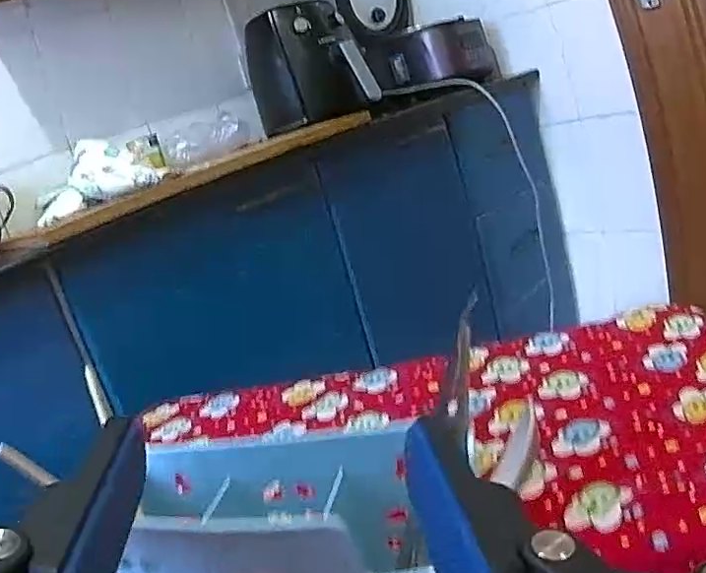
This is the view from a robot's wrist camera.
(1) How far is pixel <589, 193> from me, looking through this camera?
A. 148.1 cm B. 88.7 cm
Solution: A
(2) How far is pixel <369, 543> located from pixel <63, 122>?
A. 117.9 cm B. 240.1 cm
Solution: A
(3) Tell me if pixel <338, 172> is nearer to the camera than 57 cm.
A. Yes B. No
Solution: B
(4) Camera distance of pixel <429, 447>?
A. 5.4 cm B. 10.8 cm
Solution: B
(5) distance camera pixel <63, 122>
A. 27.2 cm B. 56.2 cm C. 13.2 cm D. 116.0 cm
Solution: D
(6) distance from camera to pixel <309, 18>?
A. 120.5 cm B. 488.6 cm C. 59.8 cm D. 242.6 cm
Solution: A
